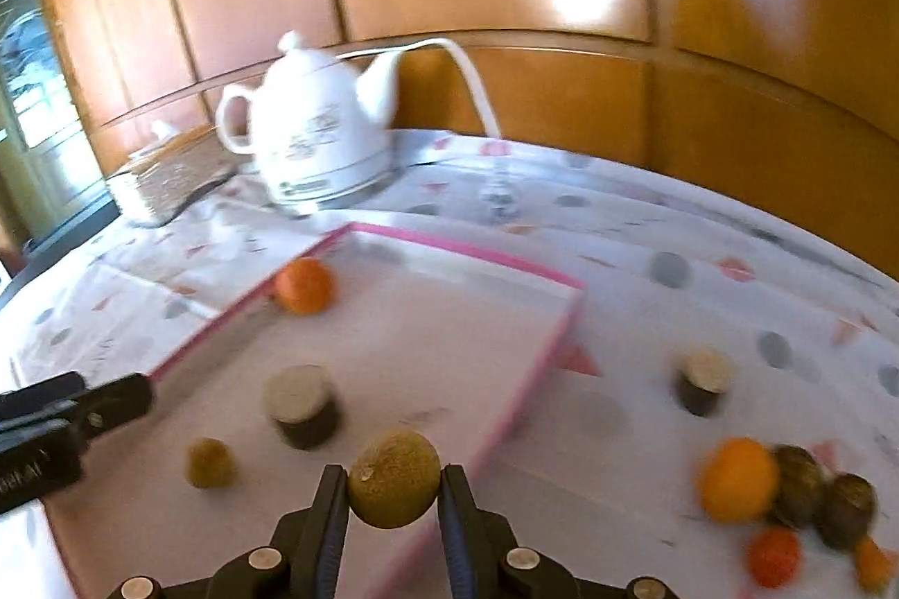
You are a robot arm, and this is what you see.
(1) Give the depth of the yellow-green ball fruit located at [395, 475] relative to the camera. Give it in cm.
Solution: approx. 10.6 centimeters
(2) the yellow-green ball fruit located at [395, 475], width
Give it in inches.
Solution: approx. 1.1 inches
